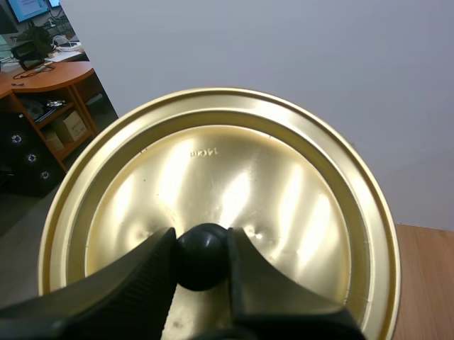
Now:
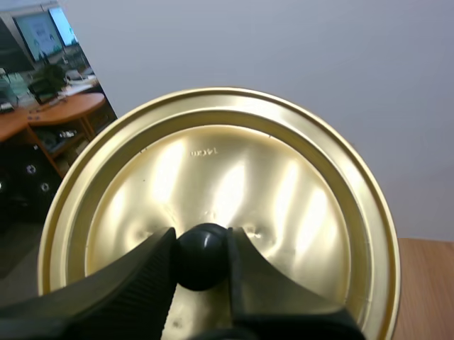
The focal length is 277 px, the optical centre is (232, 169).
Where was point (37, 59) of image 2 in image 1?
[20, 20]
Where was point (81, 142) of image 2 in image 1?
[71, 113]
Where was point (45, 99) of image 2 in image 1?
[30, 64]
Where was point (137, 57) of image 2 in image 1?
[124, 16]
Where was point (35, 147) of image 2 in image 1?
[21, 116]
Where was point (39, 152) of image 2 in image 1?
[25, 121]
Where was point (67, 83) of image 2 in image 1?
[54, 49]
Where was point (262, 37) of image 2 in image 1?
out of view
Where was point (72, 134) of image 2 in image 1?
[60, 103]
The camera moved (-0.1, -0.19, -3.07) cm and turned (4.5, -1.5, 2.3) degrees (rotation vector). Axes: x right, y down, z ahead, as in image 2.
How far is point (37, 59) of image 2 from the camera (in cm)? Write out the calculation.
Same point in image 1: (20, 20)
Lens distortion: small
Without the rotation = (20, 20) rotated by (-4.5, 1.5, -2.3) degrees = (34, 57)
Shift in x = 34 - 37 = -3 px, too small to triangulate
Depth by eye ~ 224.1 cm
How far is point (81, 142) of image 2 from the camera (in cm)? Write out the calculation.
Same point in image 1: (71, 113)
Lens distortion: small
Without the rotation = (71, 113) rotated by (-4.5, 1.5, -2.3) degrees = (81, 142)
Shift in x = 81 - 81 = 0 px, too small to triangulate
Depth by eye ~ 239.7 cm
